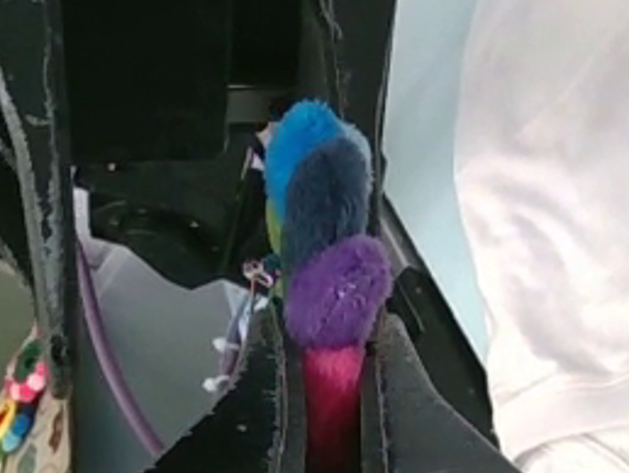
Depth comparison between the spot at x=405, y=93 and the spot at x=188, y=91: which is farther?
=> The spot at x=405, y=93
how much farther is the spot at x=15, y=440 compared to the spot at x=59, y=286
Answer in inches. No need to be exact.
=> About 25 inches
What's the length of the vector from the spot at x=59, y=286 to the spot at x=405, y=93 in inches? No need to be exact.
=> About 16 inches
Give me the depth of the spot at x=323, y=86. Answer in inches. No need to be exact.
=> About 7 inches
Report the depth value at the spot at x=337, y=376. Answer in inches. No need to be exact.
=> About 4 inches
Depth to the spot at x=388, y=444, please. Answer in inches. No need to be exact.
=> About 4 inches
